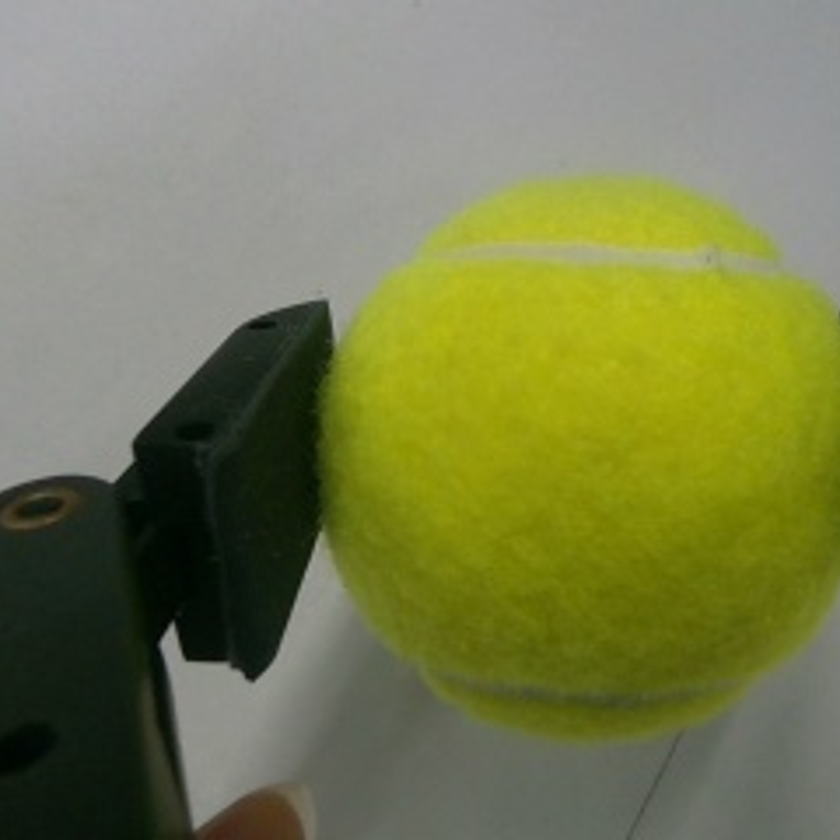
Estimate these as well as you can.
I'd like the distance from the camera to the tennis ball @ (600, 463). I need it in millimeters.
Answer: 60
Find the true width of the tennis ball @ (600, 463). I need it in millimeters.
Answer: 52
